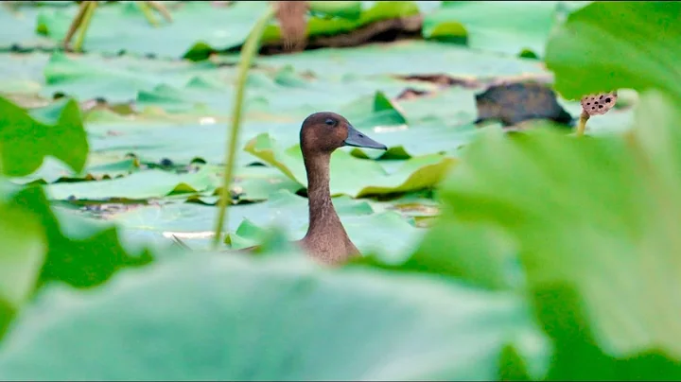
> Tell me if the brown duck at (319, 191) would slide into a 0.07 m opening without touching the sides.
Nope.
